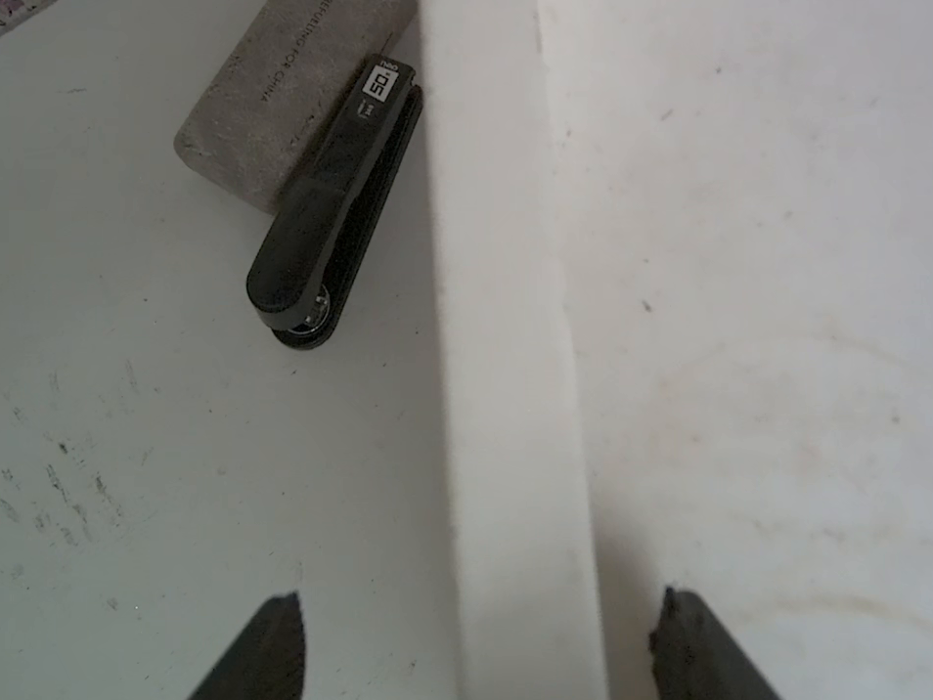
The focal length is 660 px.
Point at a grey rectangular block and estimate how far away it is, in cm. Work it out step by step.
Location: (340, 7)
Opposite edges: (251, 22), (346, 90)
Apparent size = sqrt((346 - 251)^2 + (90 - 22)^2) = 117 px
True size ≈ 6.6 cm
Distance from the camera = focal length * true size / apparent size = 660 * 6.6 / 117 = 37.2 cm
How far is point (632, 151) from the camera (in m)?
0.114
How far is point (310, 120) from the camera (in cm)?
34.7
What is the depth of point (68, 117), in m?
0.388
